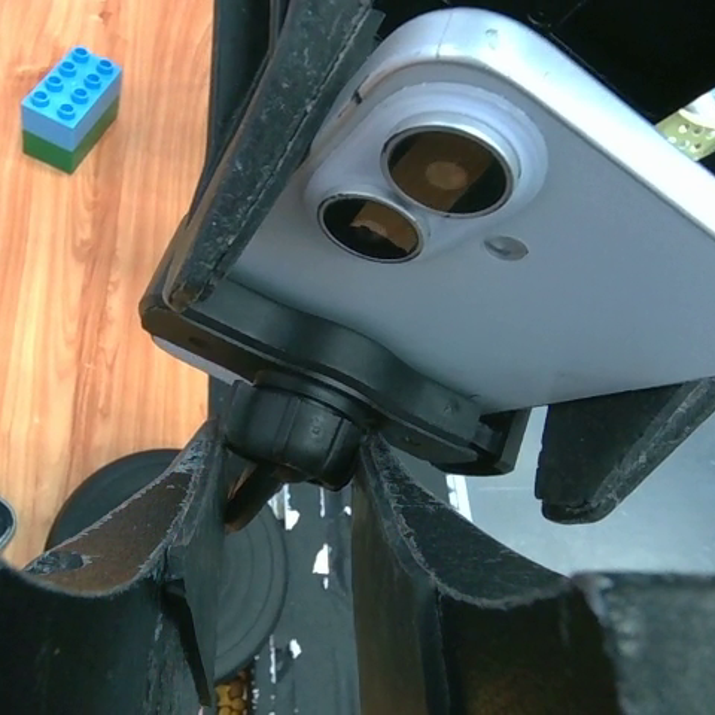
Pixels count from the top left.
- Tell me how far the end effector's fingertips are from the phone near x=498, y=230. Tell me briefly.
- Around 7.8 cm, I'd say.
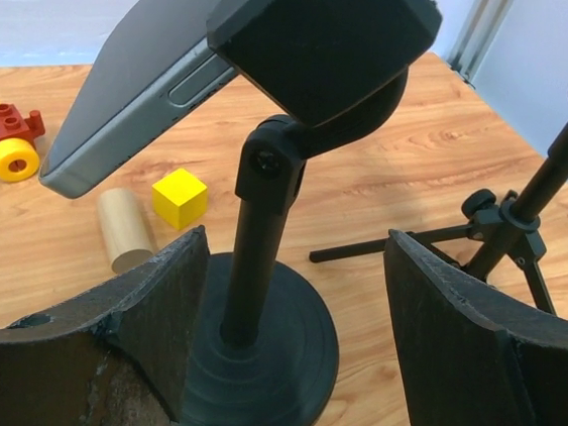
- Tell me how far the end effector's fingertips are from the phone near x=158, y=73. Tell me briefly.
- Around 8.9 cm, I'd say.
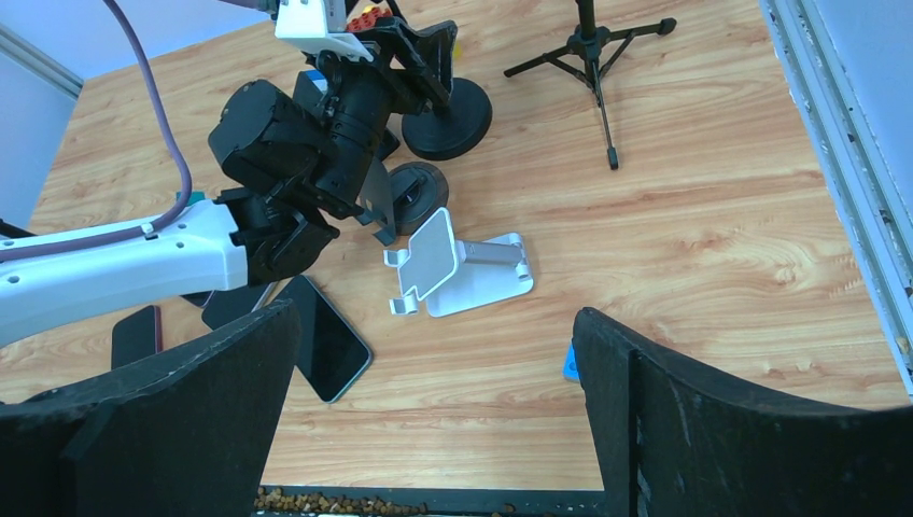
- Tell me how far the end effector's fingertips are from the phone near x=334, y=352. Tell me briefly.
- Around 36.5 cm, I'd say.
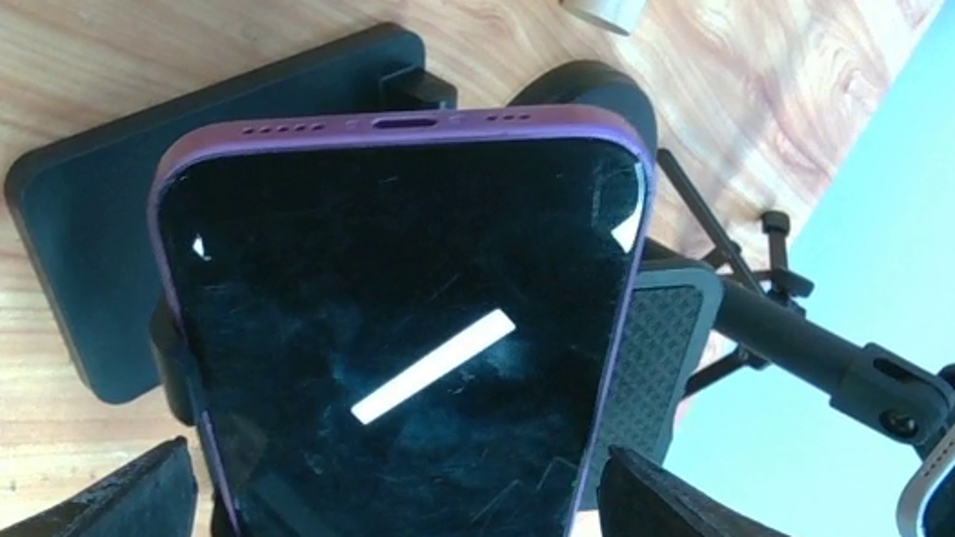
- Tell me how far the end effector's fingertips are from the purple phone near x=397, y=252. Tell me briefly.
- Around 5.5 cm, I'd say.
